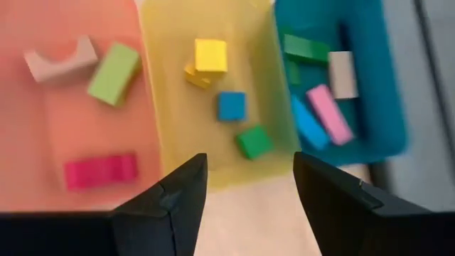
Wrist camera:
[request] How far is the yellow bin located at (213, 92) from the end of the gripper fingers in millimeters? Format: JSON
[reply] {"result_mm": 181}
